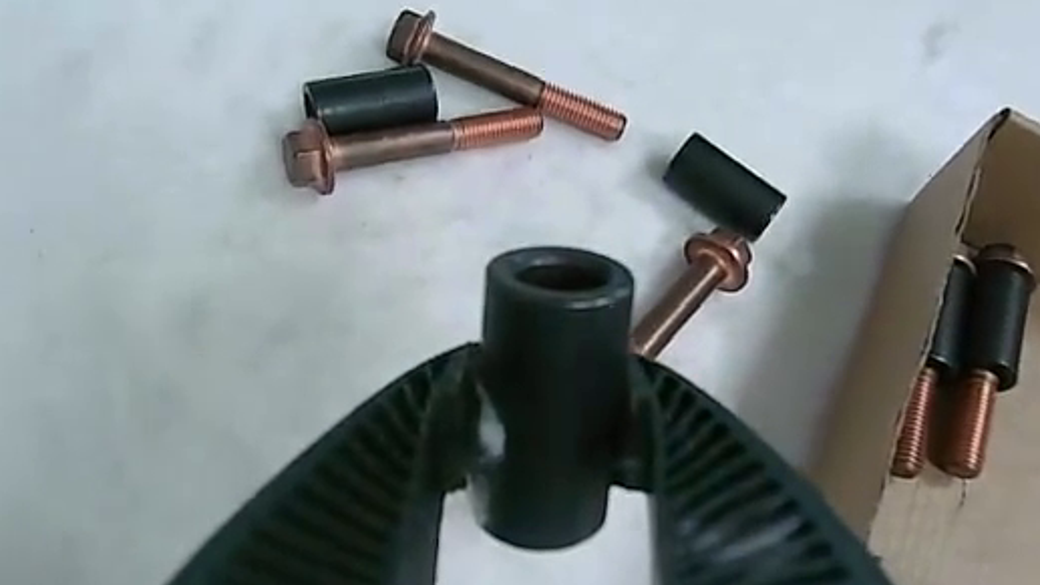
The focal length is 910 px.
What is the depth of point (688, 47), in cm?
32.3
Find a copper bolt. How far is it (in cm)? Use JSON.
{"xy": [413, 39], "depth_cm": 27.9}
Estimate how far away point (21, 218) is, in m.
0.228
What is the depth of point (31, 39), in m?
0.256
